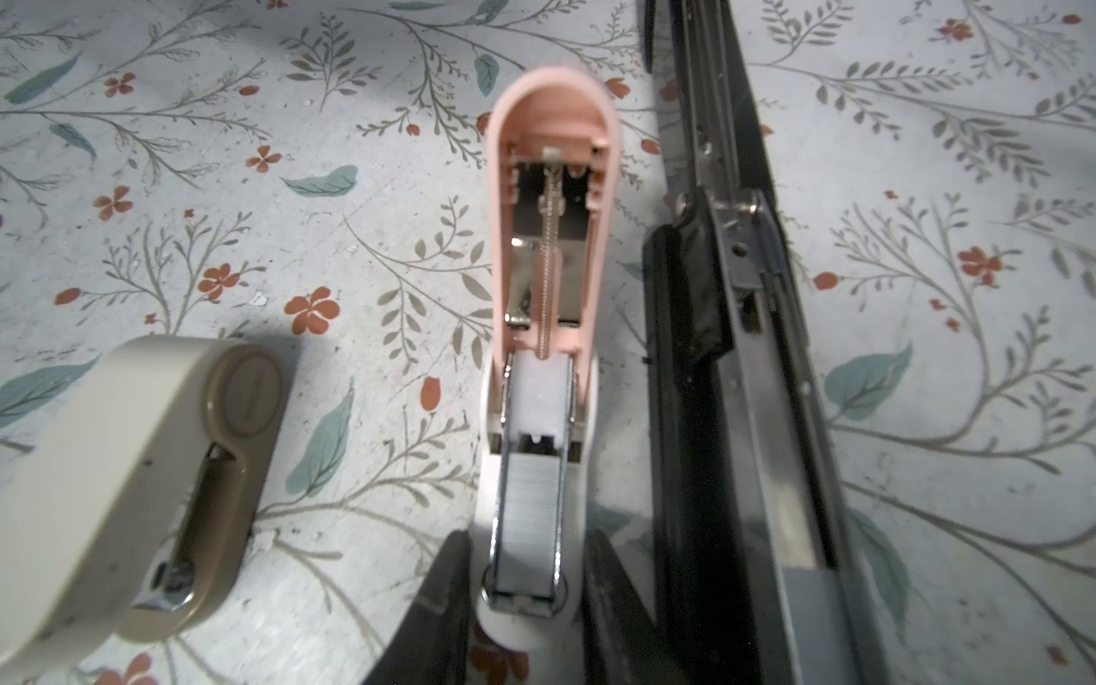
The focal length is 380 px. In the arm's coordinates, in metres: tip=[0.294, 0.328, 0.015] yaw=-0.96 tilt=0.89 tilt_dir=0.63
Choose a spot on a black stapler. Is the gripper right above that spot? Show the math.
Black stapler: at (741, 355)
Where the gripper would land: (523, 553)
Error right in the image: about 0.050 m
Error up in the image: about 0.038 m
Image right, in the arm's axes = (cos(yaw), sin(yaw)) = (cos(-0.96), sin(-0.96)) = (0.574, -0.819)
Image up, in the arm's axes = (-sin(yaw), cos(yaw)) = (0.819, 0.574)
Move = error right * image right + error up * image up = 0.050 * (0.574, -0.819) + 0.038 * (0.819, 0.574) = (0.060, -0.019) m
Goal = tip + move = (0.294, 0.328) + (0.060, -0.019) = (0.354, 0.309) m
Length of the move = sqrt(0.060^2 + (-0.019)^2) = 0.063 m
Lined up (within 0.02 m)? 0.063 >= 0.02, so no
